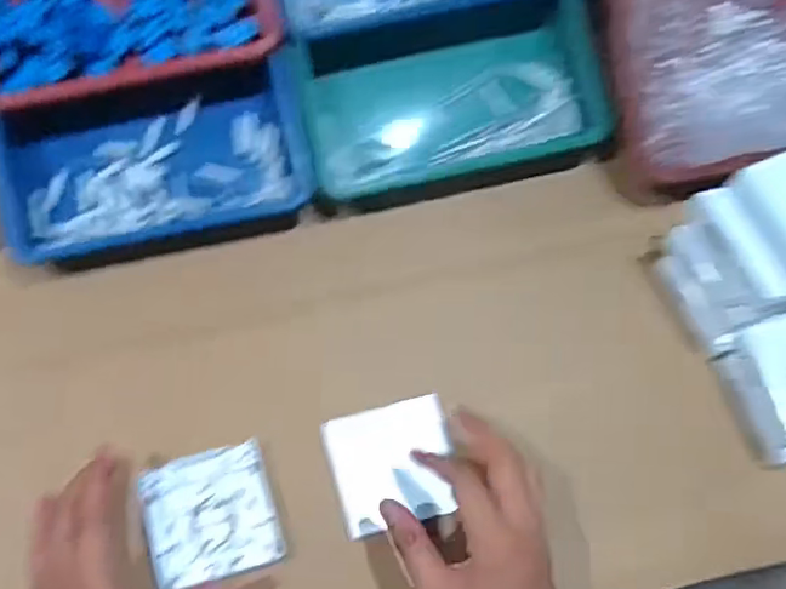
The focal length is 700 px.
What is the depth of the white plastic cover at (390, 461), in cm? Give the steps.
Opposite edges: (391, 403), (422, 521)
True size ≈ 9.0 cm
Apparent size = √((422 - 391)² + (521 - 403)²) = 122 px
Depth = focal length × true size / apparent size = 700 × 9.0 / 122 = 51.6 cm
